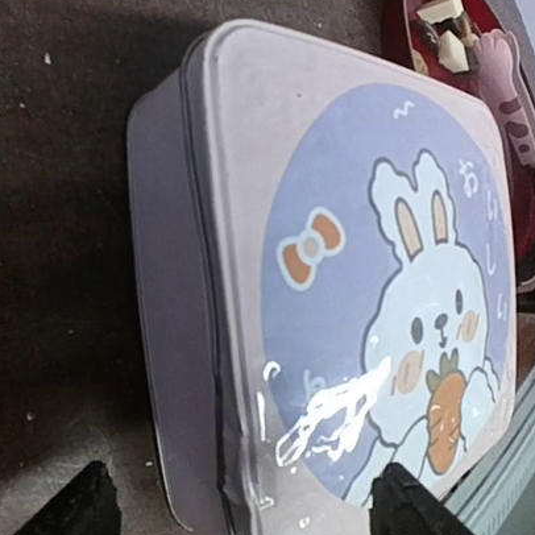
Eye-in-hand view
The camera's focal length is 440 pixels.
<question>Robot, is the grey divided box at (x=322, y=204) under 4 cm from your finger tips? (Y/N)</question>
<answer>N.</answer>
